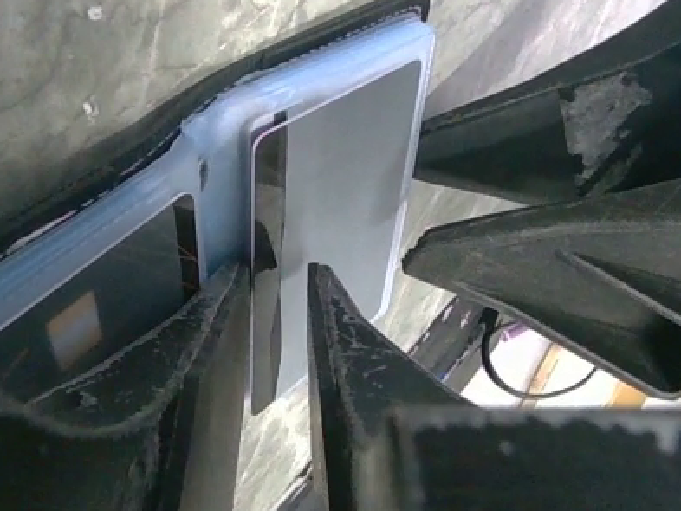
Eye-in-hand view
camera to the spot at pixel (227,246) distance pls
5.3 inches.
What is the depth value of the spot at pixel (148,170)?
4.4 inches.
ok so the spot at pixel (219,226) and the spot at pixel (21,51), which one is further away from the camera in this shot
The spot at pixel (219,226).
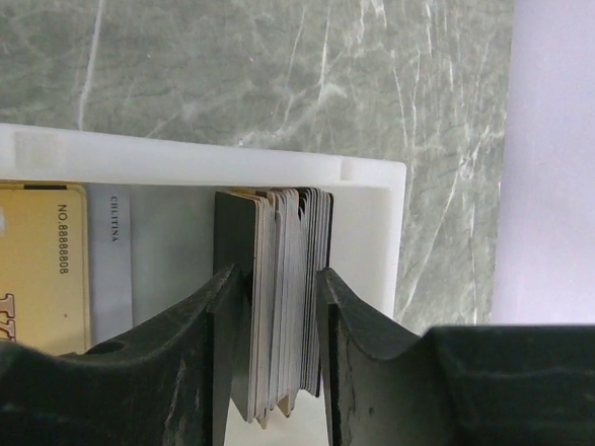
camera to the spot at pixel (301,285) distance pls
6.3 inches.
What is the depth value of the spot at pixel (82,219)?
5.7 inches.
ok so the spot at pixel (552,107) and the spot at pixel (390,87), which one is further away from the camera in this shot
The spot at pixel (552,107).
